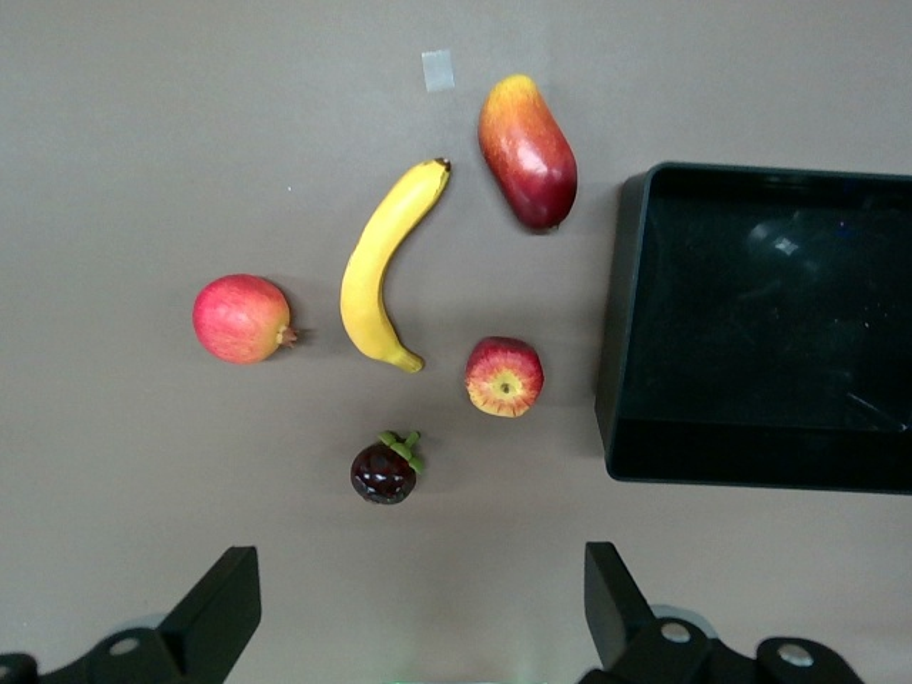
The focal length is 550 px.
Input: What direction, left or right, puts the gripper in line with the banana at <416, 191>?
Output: Left
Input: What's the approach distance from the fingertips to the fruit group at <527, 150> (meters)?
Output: 0.279 m
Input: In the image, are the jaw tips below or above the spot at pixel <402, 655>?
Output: Above
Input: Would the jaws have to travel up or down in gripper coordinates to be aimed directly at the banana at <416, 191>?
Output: Up
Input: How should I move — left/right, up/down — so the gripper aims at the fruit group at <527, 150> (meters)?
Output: Right by 0.062 m and up by 0.191 m
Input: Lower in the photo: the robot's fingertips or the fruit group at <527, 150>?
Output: The robot's fingertips
